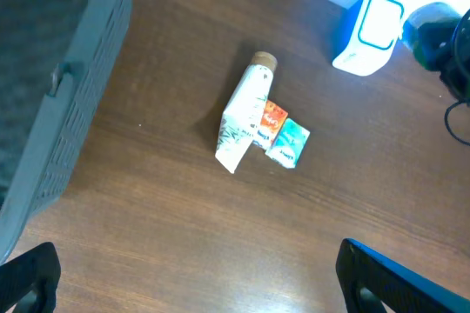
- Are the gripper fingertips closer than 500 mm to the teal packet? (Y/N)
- Y.
